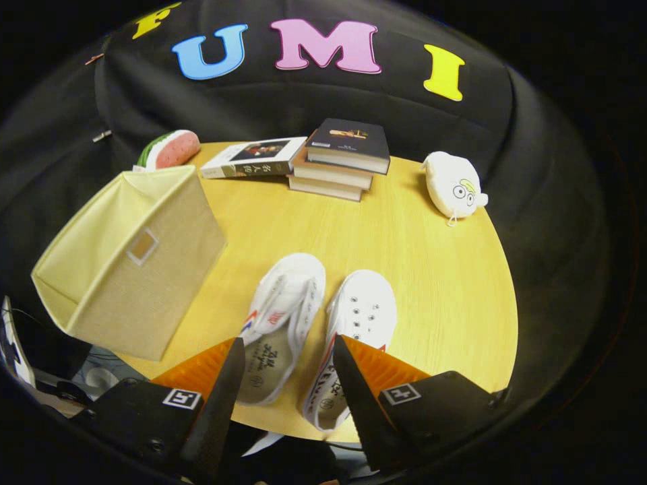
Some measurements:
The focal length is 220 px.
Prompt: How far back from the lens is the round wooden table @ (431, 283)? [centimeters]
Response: 33 centimeters

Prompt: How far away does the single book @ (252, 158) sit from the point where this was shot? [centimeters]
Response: 47 centimeters

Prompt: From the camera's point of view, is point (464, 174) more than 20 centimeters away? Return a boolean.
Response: True

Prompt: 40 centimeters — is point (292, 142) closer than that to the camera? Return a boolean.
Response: False

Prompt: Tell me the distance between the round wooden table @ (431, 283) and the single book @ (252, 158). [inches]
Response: 19 inches

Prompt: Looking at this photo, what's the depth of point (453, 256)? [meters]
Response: 0.37 meters

